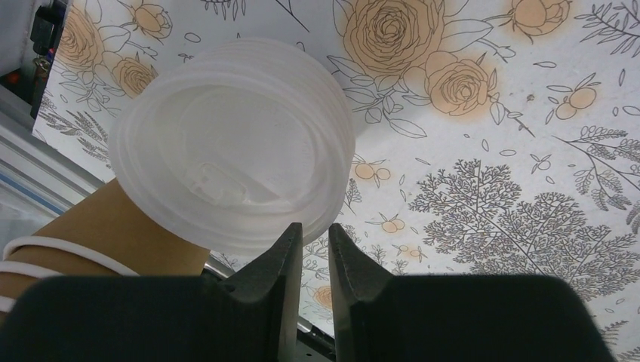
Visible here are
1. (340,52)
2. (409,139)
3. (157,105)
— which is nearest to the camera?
(157,105)

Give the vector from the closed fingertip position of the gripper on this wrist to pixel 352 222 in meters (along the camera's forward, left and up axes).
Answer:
(0.069, -0.023, -0.007)

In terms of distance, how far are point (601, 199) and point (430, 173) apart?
9.0cm

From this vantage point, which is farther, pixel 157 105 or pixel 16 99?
pixel 16 99

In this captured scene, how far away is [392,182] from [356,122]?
44 mm

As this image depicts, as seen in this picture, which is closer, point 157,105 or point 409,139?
point 157,105

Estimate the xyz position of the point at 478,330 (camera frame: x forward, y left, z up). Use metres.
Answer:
(0.031, -0.015, -0.014)

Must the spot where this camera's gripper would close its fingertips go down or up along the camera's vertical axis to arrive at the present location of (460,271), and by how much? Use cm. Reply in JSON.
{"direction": "down", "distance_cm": 4.3}

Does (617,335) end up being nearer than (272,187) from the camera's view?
No

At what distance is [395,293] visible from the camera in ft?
0.113

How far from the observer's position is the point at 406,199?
197 millimetres

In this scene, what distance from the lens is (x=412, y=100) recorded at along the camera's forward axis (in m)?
0.158

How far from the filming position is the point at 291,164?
0.484 feet

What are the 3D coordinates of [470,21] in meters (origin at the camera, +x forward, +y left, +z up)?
(0.132, -0.061, 0.067)

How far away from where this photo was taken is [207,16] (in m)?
0.152

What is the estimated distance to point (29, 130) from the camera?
238 mm

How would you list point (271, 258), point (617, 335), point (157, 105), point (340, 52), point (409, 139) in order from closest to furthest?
1. point (271, 258)
2. point (157, 105)
3. point (340, 52)
4. point (409, 139)
5. point (617, 335)

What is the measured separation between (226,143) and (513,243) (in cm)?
18.1

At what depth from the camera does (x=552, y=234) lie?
19.1 cm

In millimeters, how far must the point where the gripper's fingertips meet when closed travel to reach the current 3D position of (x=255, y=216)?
31

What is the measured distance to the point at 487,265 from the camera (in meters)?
0.219

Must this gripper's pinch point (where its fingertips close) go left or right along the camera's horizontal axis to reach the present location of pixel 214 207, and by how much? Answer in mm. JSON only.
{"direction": "left", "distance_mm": 49}

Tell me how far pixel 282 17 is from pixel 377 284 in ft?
0.408

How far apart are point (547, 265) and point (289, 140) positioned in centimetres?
18.7

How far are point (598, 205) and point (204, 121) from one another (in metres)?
0.206

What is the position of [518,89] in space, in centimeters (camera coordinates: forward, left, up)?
(14.4, -8.9, 4.3)

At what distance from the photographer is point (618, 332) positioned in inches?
9.29
